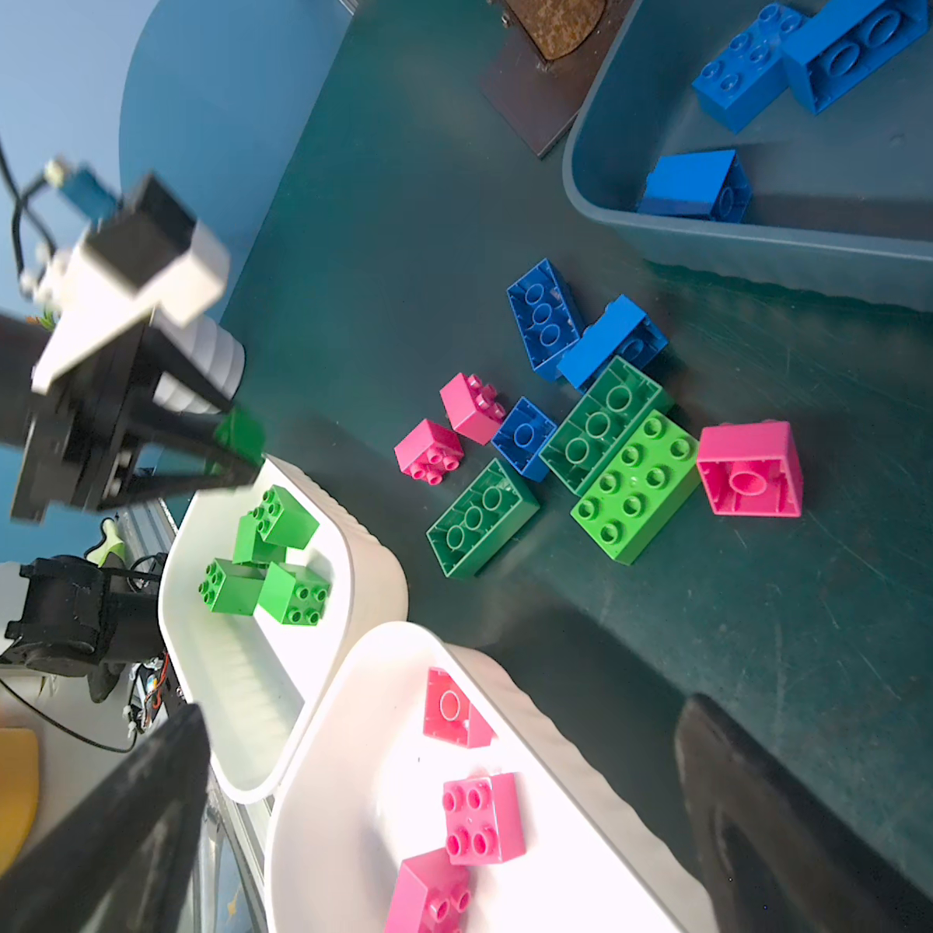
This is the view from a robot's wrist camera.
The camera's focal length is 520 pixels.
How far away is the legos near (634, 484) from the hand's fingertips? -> 18.0cm
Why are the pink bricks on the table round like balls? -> They aren't round; they're blocky.
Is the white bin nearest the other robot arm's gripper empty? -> No, there are green bricks in it.
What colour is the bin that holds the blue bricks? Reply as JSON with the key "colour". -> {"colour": "blue-grey"}
